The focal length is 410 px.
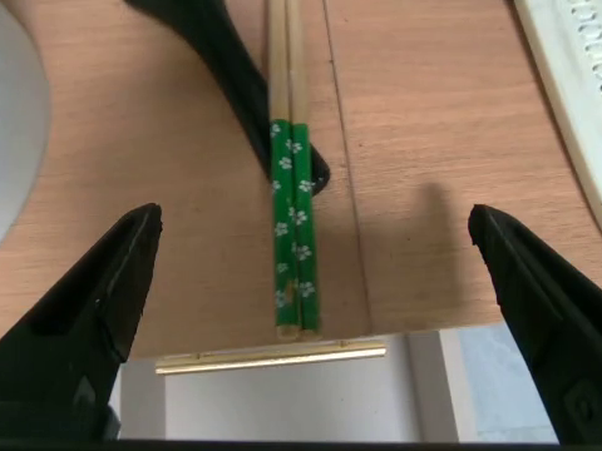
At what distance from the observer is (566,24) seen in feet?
0.557

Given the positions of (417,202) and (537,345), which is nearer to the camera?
(537,345)

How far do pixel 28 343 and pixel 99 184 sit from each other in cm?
10.2

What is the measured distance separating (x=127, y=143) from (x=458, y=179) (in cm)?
13.3

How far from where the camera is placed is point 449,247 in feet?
0.493

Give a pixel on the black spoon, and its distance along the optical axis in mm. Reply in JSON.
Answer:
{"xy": [240, 87], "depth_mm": 157}

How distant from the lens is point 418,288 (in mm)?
147

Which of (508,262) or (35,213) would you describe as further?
(35,213)

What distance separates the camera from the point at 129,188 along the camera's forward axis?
6.29 inches

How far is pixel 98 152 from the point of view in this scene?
16.6 cm

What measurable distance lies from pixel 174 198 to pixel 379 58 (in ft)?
0.333

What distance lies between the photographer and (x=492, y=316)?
143 mm

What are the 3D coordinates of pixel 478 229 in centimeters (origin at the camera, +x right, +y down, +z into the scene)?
(5.3, 0.1, 12.4)

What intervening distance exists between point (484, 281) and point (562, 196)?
47 mm

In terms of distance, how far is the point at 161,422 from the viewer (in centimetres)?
46.4

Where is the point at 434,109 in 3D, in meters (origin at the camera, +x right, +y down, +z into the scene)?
(0.054, -0.047, 0.166)

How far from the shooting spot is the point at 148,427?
0.461 meters
